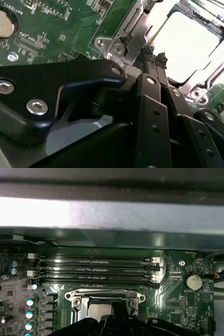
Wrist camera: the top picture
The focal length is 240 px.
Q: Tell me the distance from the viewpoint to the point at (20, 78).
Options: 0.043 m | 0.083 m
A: 0.083 m
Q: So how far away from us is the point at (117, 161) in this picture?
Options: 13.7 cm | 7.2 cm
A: 7.2 cm
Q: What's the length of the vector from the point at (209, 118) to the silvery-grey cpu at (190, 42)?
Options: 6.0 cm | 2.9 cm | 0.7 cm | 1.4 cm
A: 6.0 cm
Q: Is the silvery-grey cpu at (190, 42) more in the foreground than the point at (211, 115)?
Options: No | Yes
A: No
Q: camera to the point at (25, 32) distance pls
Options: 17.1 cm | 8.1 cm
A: 17.1 cm
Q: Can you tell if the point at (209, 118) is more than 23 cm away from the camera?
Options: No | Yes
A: No
